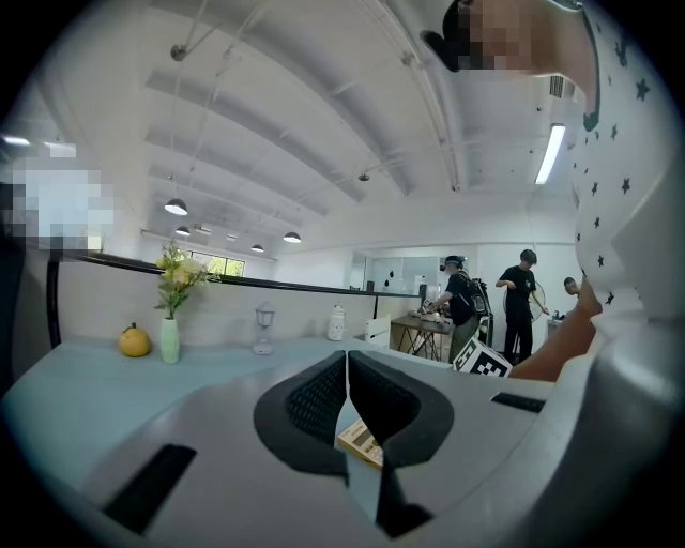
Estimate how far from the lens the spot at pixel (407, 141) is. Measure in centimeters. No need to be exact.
It's roughly 233 centimeters from the lens.
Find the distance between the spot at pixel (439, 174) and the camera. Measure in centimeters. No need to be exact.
Roughly 296 centimeters.
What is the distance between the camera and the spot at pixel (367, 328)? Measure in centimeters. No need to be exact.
It's 98 centimeters away.
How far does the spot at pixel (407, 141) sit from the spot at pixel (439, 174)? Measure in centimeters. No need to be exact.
About 118 centimeters.
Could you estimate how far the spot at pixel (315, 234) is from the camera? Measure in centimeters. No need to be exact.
Its depth is about 579 centimeters.
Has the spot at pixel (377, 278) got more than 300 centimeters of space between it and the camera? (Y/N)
Y
